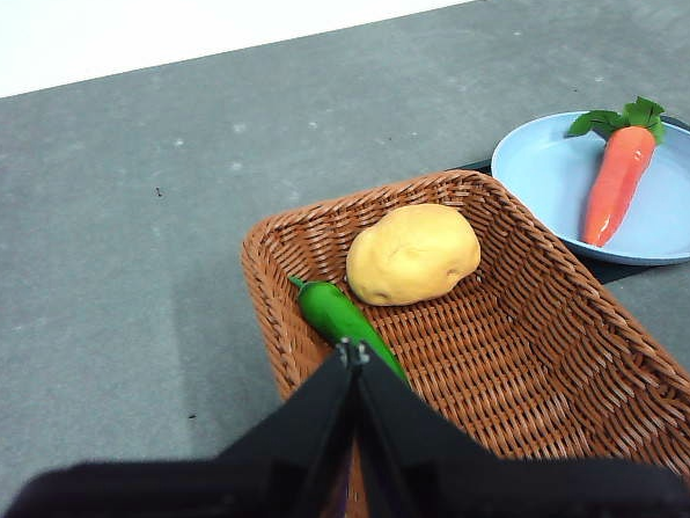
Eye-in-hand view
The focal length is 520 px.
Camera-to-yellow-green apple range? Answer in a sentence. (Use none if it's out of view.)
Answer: none
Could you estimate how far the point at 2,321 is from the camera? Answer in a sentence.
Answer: It's about 40.1 centimetres away.
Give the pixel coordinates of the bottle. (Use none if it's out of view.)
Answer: none
